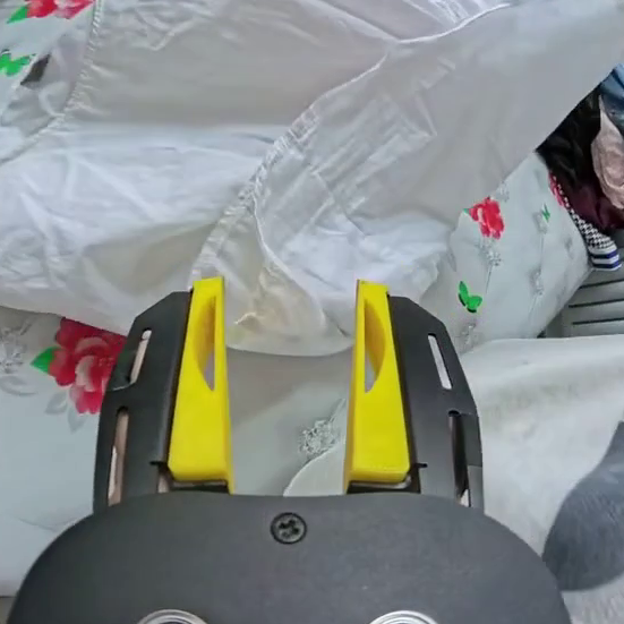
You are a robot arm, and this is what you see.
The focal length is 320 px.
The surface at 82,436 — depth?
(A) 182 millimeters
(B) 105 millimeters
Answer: (A) 182 millimeters
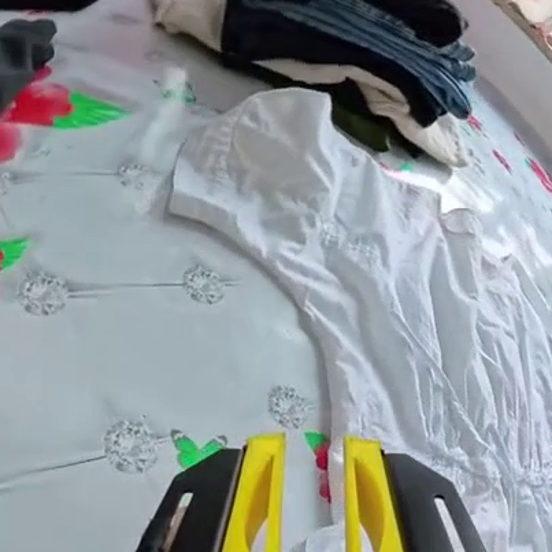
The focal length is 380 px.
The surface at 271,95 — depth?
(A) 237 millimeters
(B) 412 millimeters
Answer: (B) 412 millimeters
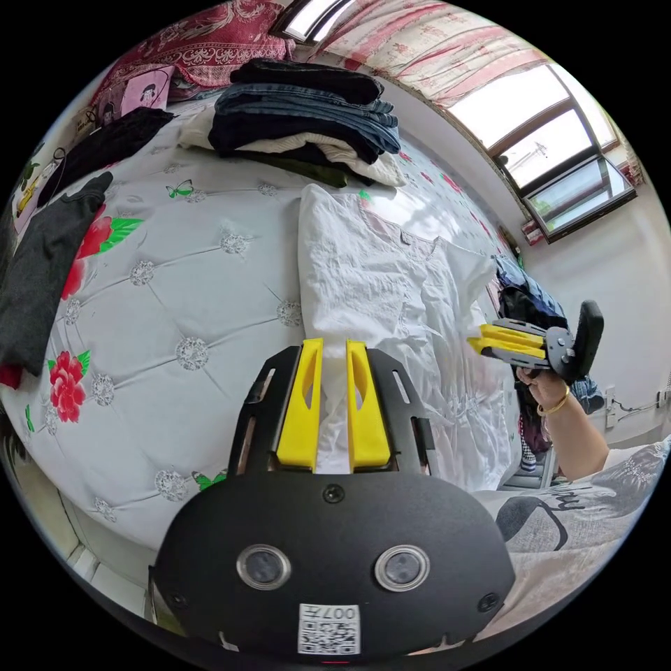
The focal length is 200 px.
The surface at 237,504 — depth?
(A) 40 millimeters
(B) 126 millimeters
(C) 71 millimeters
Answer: (A) 40 millimeters
